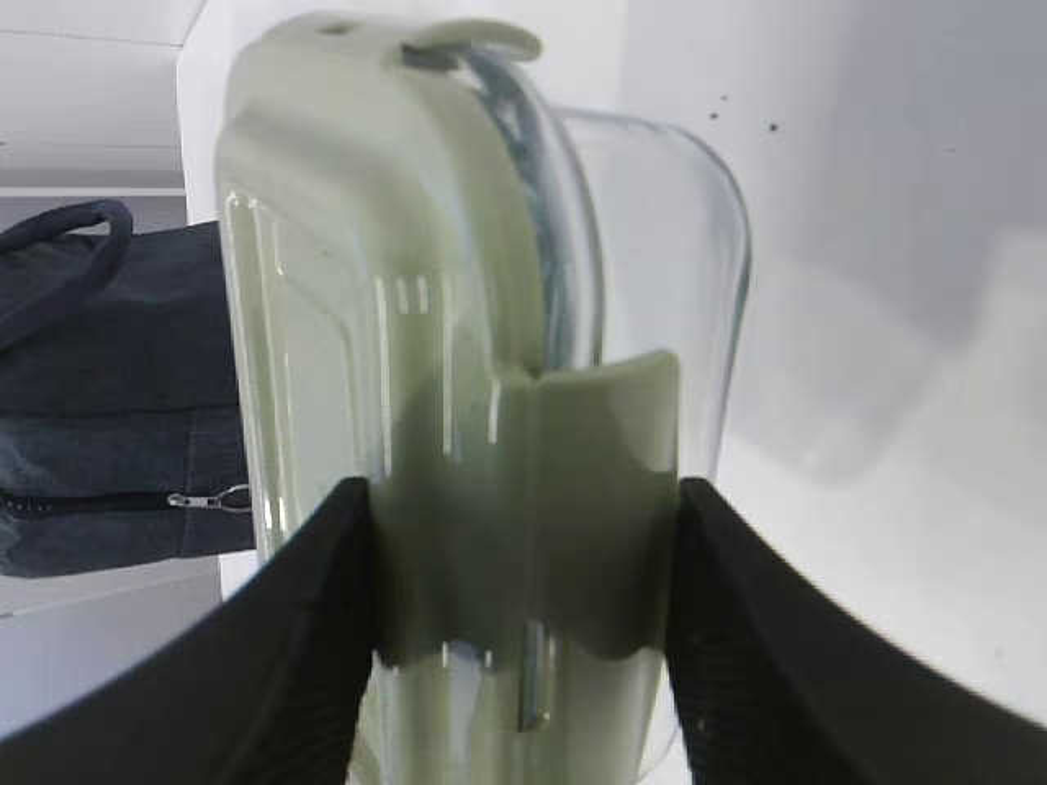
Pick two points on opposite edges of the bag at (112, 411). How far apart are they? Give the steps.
Physical size ≈ 20.2 cm
Opposite edges: (91, 204), (128, 565)
Apparent size = √((128 - 91)² + (565 - 204)²) = 363 px
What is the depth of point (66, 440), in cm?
39.0
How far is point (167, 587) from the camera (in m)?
1.471
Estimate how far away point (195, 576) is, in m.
1.500
